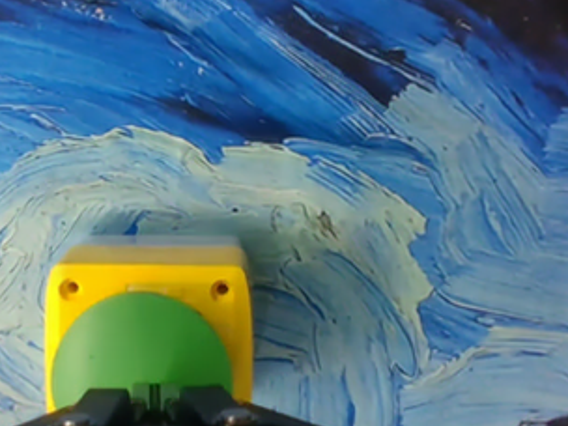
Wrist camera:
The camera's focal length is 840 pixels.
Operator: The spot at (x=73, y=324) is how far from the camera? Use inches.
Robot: It's 10.5 in away.
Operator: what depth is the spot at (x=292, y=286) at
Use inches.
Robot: 13.9 in from the camera.
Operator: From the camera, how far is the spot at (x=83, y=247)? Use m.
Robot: Around 0.313 m.
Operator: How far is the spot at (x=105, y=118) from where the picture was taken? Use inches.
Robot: The depth is 13.4 in.
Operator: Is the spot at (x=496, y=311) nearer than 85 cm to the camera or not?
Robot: Yes.
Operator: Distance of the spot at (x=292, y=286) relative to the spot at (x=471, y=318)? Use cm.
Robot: About 7.3 cm.
